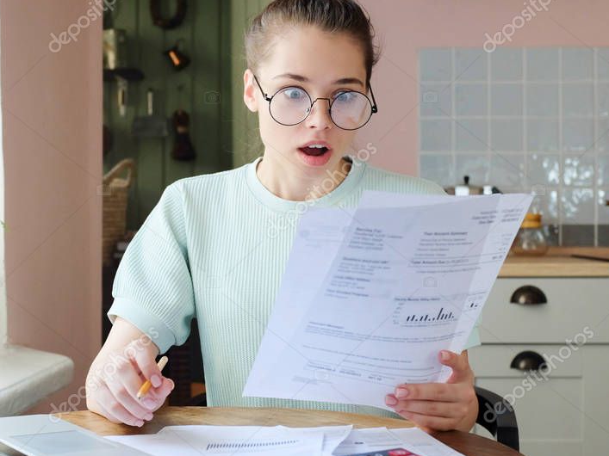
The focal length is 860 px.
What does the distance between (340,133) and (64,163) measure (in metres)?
1.20

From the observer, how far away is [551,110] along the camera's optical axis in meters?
3.15

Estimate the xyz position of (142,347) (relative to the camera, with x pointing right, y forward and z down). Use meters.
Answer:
(-0.20, 1.07, 0.15)

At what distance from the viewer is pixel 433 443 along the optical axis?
966 millimetres

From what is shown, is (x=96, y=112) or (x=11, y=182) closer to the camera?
(x=11, y=182)

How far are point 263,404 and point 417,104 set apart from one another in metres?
1.99

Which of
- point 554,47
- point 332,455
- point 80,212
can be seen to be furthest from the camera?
point 554,47

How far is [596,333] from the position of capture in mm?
2528

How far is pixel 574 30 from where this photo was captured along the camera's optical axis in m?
3.13

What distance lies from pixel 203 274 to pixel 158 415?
1.21 ft

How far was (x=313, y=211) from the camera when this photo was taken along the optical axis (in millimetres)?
843

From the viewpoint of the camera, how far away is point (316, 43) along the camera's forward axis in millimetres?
1367

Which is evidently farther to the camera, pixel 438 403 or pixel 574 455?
pixel 574 455

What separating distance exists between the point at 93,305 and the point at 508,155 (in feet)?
5.13

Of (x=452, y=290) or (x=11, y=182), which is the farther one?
(x=11, y=182)

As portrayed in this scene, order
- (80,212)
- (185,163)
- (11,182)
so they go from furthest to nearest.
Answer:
(185,163), (80,212), (11,182)

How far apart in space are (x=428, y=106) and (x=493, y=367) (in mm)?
1047

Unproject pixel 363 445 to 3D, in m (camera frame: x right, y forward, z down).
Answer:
(0.06, 0.91, 0.23)

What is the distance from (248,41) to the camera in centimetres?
153

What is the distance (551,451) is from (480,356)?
0.35 metres

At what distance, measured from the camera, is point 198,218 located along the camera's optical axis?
147 centimetres

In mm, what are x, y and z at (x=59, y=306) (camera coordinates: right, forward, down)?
(-650, 2254, 209)

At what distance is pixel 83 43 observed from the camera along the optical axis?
2.48 metres
